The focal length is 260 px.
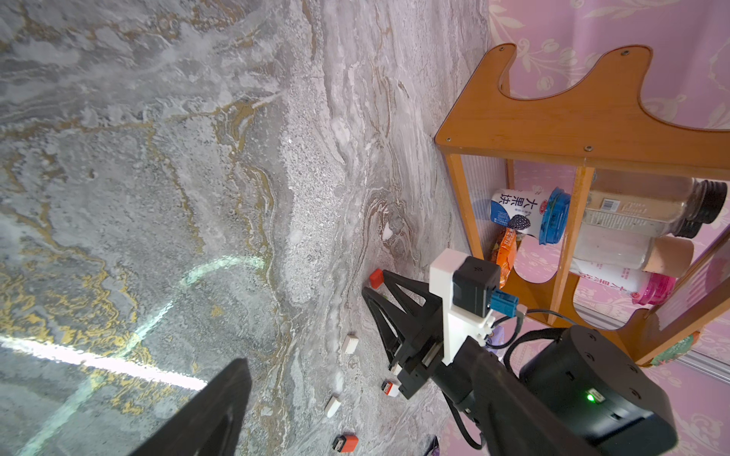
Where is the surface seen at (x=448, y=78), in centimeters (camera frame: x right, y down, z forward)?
(10.7, -17.0, 31.8)

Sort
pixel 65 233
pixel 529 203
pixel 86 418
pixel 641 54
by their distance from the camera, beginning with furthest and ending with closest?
pixel 529 203
pixel 641 54
pixel 86 418
pixel 65 233

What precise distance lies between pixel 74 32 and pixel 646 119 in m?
0.38

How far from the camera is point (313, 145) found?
8.02 inches

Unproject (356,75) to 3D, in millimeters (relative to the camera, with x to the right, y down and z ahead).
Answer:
(-5, -118, 217)

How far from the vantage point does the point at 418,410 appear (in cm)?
54.1

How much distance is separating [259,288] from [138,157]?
111 millimetres

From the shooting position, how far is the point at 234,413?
8.5 centimetres

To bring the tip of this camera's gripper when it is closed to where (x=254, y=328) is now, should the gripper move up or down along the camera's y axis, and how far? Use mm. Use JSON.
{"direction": "down", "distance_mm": 28}

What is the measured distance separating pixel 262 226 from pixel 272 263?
0.03m

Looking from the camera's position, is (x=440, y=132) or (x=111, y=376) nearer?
(x=111, y=376)

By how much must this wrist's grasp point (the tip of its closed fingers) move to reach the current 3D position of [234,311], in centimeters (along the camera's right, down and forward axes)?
(-9.5, 1.0, 9.4)

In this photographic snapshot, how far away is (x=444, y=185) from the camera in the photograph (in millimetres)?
379

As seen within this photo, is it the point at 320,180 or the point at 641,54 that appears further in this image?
the point at 641,54

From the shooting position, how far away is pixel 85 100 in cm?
11.4

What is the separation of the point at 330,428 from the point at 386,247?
0.732 ft

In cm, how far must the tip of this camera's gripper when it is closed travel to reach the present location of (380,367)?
31.6

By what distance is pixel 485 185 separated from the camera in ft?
1.49

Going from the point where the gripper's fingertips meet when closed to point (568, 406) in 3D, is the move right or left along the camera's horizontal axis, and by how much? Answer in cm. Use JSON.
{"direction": "right", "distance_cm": 14.3}

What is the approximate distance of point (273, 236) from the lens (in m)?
0.20

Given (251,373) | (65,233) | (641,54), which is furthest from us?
(641,54)

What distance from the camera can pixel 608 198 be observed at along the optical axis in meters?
0.31

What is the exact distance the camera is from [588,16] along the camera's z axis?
1.076 ft

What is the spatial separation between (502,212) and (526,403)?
0.47m

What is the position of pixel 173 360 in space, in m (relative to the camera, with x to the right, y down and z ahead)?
(-0.124, 0.083, 0.167)

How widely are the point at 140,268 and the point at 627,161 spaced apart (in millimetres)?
353

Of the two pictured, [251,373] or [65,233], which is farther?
[251,373]
